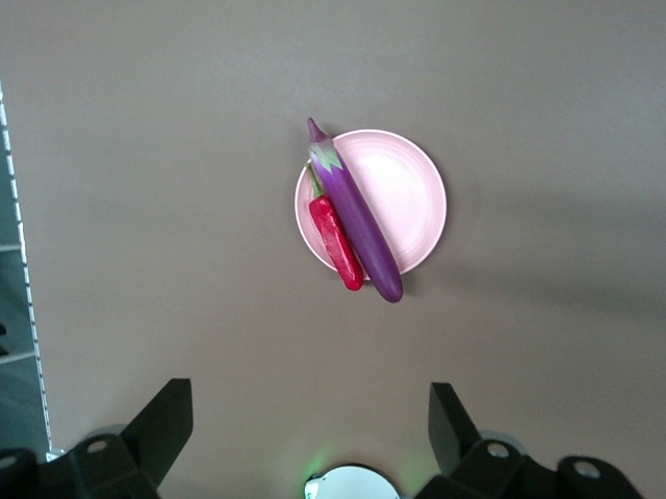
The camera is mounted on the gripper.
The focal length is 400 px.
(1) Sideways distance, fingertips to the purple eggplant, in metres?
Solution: Right: 0.048 meters.
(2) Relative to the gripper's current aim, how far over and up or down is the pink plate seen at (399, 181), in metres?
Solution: Right: 0.092 meters and up: 0.125 meters.
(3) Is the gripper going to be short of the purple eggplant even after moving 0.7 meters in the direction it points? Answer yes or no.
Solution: No.
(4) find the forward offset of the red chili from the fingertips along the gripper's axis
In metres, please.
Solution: 0.371 meters.
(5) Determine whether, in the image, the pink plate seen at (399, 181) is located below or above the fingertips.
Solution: Above.
